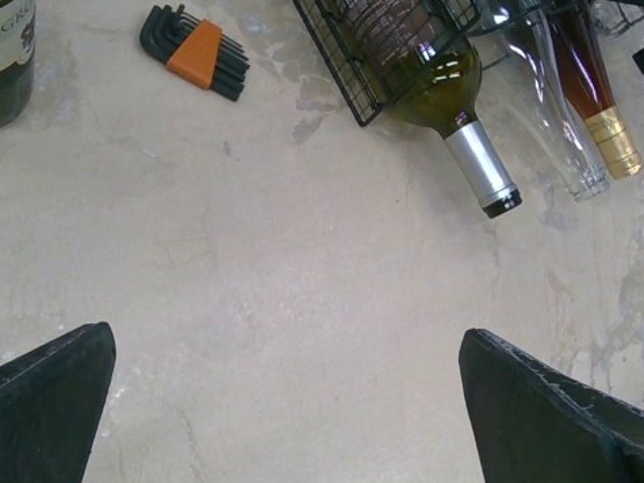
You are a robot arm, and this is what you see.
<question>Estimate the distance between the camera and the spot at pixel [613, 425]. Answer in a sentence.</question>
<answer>Looking through the camera, the spot at pixel [613, 425] is about 84 mm away.</answer>
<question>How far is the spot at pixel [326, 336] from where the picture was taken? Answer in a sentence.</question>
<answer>Along the camera's viewing axis, the spot at pixel [326, 336] is 398 mm out.</answer>
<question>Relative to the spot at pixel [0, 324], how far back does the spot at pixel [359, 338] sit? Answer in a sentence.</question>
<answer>The depth gap between the spot at pixel [0, 324] and the farther spot at pixel [359, 338] is 95 mm.</answer>
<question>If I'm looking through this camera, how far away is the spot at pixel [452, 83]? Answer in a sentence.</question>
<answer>Relative to the camera, the spot at pixel [452, 83] sits at a depth of 419 mm.</answer>
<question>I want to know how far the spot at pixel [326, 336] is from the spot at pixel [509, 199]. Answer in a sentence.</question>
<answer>The vector from the spot at pixel [326, 336] to the spot at pixel [509, 199] has a length of 164 mm.</answer>
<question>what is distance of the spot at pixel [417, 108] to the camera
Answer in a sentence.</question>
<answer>The camera sees the spot at pixel [417, 108] at a depth of 427 mm.</answer>
